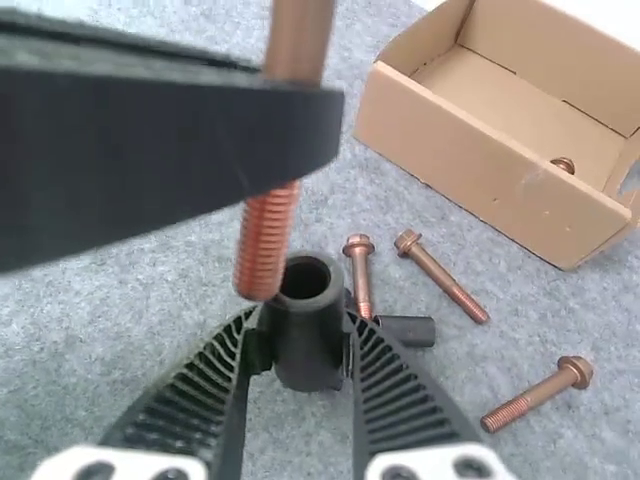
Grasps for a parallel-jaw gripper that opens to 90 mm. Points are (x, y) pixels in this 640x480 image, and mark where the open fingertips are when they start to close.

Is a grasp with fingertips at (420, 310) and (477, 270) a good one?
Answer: Yes

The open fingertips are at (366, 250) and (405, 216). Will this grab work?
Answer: No

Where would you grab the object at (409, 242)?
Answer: [[423, 292], [454, 267]]

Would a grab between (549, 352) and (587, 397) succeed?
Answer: Yes

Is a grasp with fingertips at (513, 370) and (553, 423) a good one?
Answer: Yes

